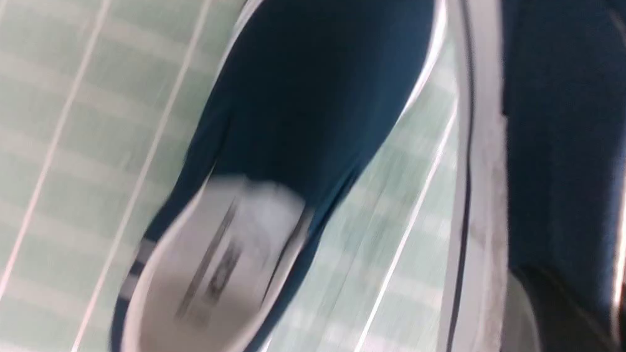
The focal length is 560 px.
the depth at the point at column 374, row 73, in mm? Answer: That's 277 millimeters.
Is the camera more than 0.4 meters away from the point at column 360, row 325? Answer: no
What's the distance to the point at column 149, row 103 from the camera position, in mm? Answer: About 295 millimeters.
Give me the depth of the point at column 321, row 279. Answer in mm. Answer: 308 millimeters, roughly.
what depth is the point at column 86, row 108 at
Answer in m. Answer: 0.294 meters.
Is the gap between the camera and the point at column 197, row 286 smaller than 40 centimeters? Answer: yes
